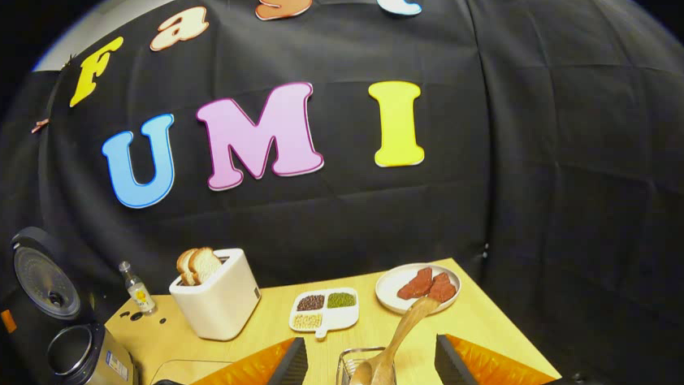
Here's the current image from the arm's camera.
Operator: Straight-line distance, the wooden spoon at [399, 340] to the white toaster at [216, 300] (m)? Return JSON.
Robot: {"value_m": 0.386}
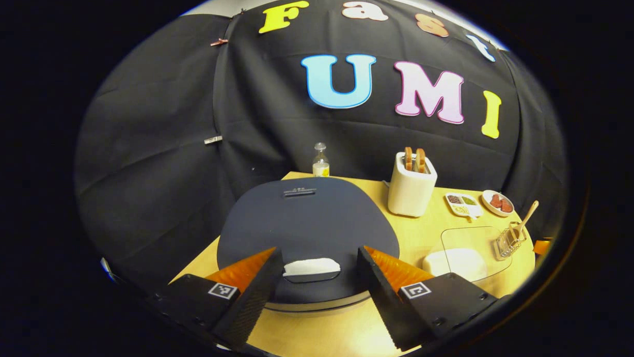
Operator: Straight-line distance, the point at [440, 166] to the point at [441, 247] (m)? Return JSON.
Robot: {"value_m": 0.486}
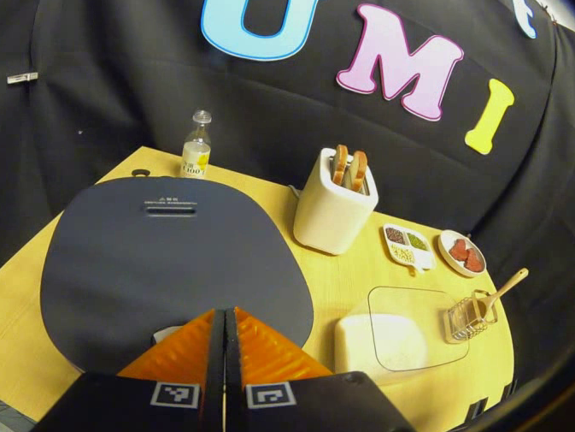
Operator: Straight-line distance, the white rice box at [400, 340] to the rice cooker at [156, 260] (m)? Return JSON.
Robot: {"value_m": 0.439}
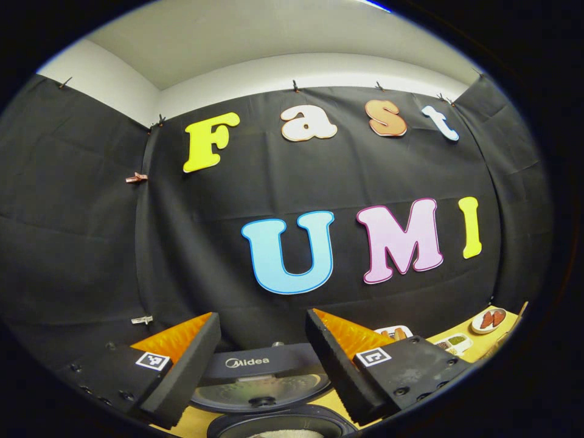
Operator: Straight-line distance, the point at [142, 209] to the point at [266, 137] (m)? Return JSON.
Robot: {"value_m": 0.672}
